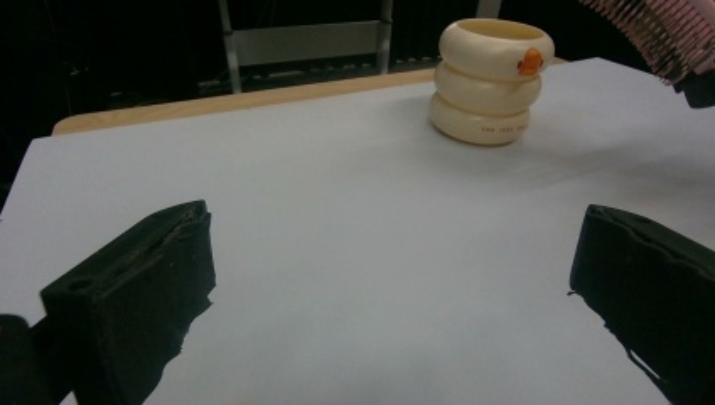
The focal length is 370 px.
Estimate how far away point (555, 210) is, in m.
0.287
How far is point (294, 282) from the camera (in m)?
0.220
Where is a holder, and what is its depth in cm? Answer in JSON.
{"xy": [491, 80], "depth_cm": 32.4}
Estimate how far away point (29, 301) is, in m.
0.201
